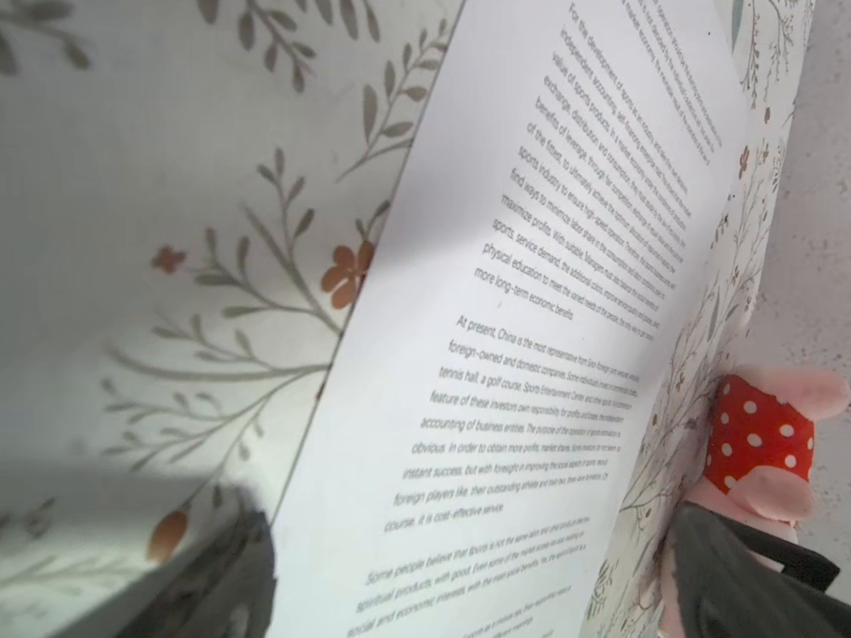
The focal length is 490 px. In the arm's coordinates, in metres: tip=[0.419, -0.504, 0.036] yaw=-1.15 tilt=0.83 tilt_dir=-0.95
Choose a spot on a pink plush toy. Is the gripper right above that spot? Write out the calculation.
Pink plush toy: at (753, 486)
Going straight down, the gripper lands at: (374, 459)
Gap right in the image ≈ 0.247 m
Gap up in the image ≈ -0.148 m
Image right, in the arm's axes = (cos(yaw), sin(yaw)) = (cos(-1.15), sin(-1.15)) = (0.408, -0.913)
Image up, in the arm's axes = (-sin(yaw), cos(yaw)) = (0.913, 0.408)
Move = gap right · image right + gap up · image up = 0.247 · (0.408, -0.913) + (-0.148) · (0.913, 0.408) = (-0.034, -0.286) m
New position = tip + move = (0.419, -0.504) + (-0.034, -0.286) = (0.385, -0.790) m
Distance to move = √((-0.034)² + (-0.286)²) = 0.288 m
Lined up (within 0.02 m)? 0.288 ≥ 0.02, so no
